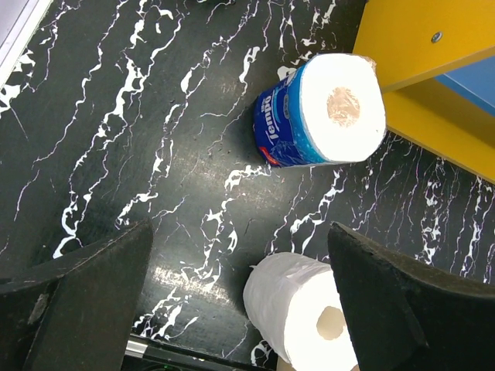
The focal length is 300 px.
Operator: If the end effector travels 5 centimetres straight along where it's pointed, does it stop short of the white roll at <291, 294>?
Robot: nope
Operator: What direction, left or right, puts the gripper in line with the white roll at <291, 294>?
Robot: right
